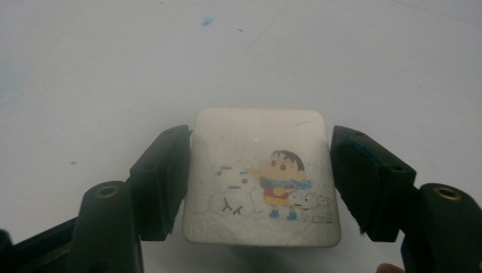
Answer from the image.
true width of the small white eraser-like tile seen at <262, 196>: 0.049 meters
